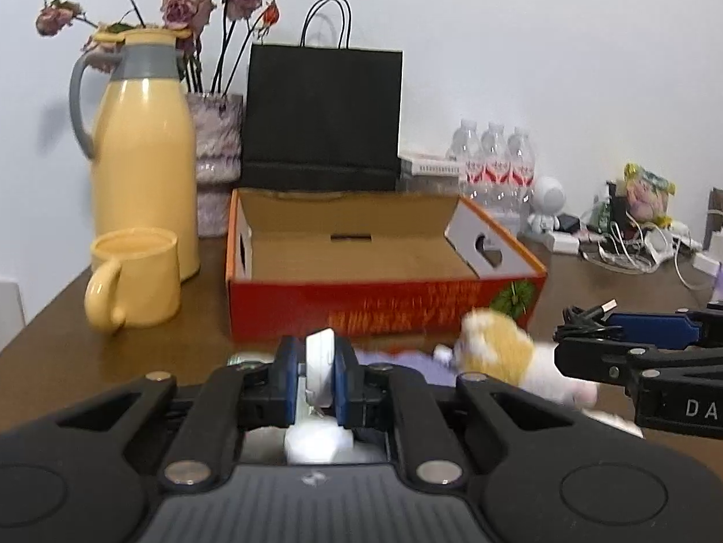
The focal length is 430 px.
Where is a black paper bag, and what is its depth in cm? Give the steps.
Location: (323, 118)
Edges: (247, 91), (400, 96)
Size in pixels = sqrt((400 - 247)^2 + (96 - 91)^2) = 153 px
True size ≈ 24.8 cm
Depth = focal length * true size / size in pixels = 430 * 24.8 / 153 = 69.7 cm
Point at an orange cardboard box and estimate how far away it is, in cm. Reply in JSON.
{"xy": [384, 308], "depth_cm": 39.0}
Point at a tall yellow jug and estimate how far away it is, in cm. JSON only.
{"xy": [142, 153], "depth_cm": 45.2}
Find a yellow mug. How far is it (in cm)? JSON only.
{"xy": [136, 285], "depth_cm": 39.1}
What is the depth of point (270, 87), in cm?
65.5
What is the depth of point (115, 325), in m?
0.374
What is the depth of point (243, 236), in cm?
50.3
